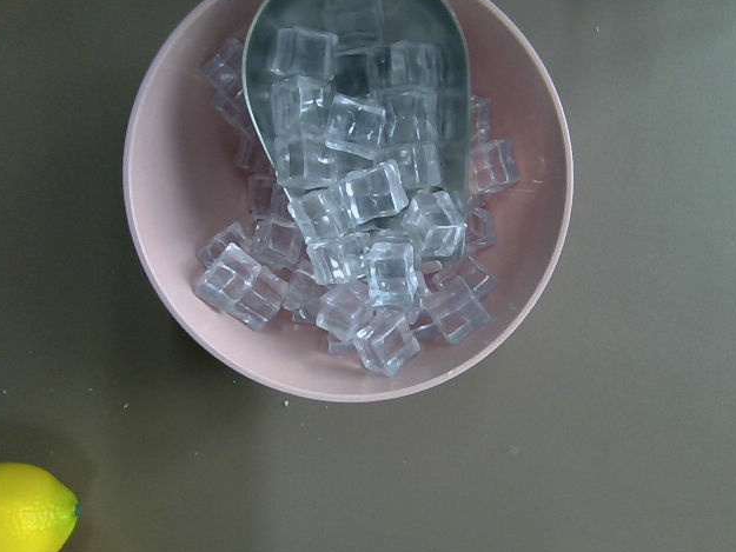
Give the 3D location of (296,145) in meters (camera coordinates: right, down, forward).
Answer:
(-0.033, -0.060, 0.249)

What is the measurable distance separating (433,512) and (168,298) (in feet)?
0.736

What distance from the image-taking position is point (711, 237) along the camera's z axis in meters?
0.353

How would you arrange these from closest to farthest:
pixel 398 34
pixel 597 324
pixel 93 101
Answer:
pixel 398 34 → pixel 93 101 → pixel 597 324

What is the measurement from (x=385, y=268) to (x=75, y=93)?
0.739ft

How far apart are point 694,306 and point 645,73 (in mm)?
153

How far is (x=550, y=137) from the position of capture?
0.841ft

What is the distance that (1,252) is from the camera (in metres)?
0.329

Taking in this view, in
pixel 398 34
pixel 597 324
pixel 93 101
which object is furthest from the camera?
pixel 597 324

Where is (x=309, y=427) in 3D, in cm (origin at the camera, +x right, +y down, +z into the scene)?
(-3.7, 9.6, 34.6)

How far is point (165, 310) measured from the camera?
337 mm

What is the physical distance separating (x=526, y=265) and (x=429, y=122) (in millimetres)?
84

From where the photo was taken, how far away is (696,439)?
14.19 inches

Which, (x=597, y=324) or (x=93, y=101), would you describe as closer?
(x=93, y=101)

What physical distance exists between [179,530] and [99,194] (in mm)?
216

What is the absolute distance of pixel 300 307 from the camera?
289mm

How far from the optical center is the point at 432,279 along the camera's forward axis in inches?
11.03

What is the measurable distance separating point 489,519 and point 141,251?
27.3cm

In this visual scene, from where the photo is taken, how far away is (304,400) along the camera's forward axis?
0.345 metres

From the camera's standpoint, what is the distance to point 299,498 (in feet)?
1.142

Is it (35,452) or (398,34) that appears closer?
(398,34)

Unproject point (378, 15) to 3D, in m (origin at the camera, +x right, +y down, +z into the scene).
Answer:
(0.005, -0.116, 0.241)

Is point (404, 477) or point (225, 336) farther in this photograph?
point (404, 477)
